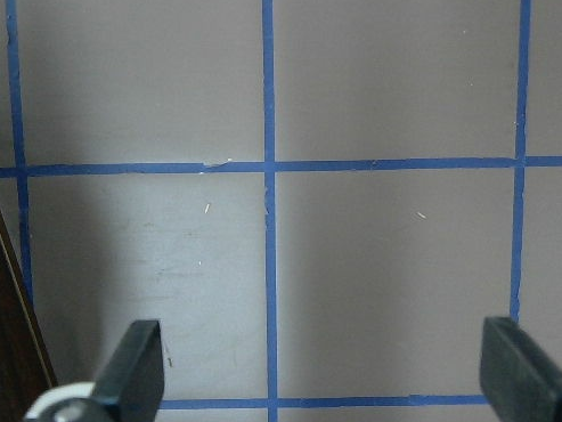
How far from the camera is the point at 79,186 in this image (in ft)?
1.66

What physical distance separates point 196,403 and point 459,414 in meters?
0.26

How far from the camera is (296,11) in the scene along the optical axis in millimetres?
485

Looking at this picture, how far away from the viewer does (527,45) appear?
0.49m

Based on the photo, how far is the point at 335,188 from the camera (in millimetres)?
505

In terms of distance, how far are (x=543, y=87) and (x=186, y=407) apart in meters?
0.46

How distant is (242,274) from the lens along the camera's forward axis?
51.6 cm

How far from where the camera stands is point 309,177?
503 mm

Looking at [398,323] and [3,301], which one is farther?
[398,323]

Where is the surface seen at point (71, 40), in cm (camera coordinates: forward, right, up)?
(49.0, -19.4, 15.7)

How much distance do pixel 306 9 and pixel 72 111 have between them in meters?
0.24

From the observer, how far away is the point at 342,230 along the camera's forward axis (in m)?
0.51

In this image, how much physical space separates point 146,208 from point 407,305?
0.27m

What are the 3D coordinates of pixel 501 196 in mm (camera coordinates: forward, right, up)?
(504, 208, 14)

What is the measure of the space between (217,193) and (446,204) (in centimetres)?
21.7

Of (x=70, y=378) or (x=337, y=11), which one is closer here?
(x=337, y=11)

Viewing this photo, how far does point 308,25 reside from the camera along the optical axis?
0.49 meters

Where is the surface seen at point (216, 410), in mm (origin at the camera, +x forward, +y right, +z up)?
(533, -65, -198)

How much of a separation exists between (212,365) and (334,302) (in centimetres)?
13.5

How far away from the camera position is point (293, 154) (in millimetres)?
501
